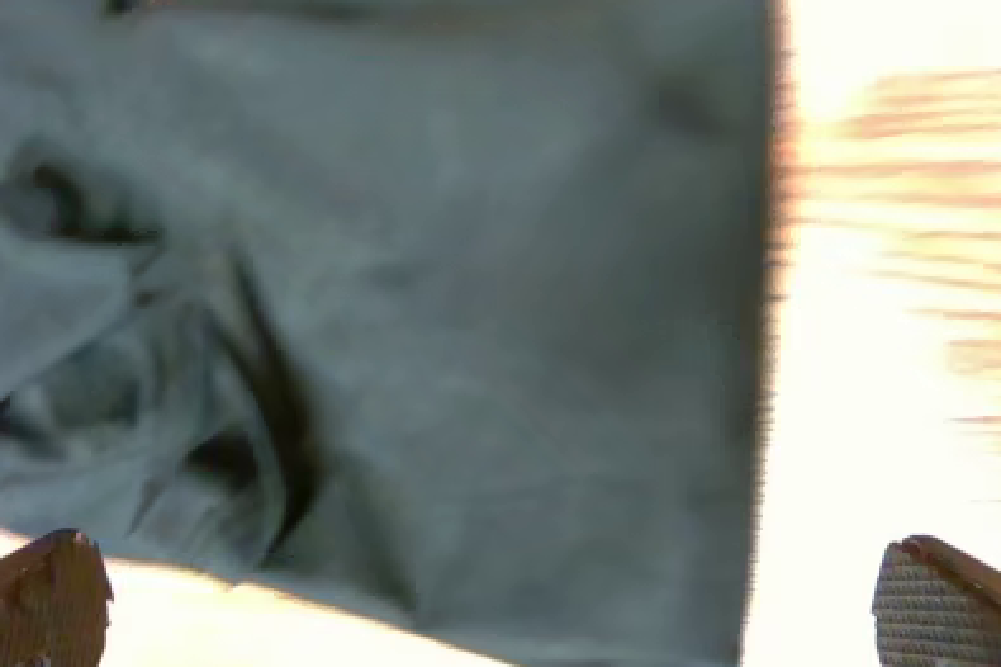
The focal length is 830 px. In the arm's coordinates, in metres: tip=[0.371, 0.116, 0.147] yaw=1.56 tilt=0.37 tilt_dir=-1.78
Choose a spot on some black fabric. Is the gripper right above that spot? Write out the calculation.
Black fabric: at (297, 237)
Spot straight below the gripper: (690, 220)
Gap right in the image: about -0.125 m
Gap up in the image: about -0.017 m
Image right, in the arm's axes = (cos(yaw), sin(yaw)) = (cos(1.56), sin(1.56)) = (0.011, 1.000)
Image up, in the arm's axes = (-sin(yaw), cos(yaw)) = (-1.000, 0.011)
Move = gap right * image right + gap up * image up = -0.125 * (0.011, 1.000) + (-0.017) * (-1.000, 0.011) = (0.016, -0.125) m
New position = tip + move = (0.371, 0.116) + (0.016, -0.125) = (0.387, -0.009) m
Length of the move = sqrt(0.016^2 + (-0.125)^2) = 0.126 m
Lined up (within 0.02 m)? 0.126 >= 0.02, so no
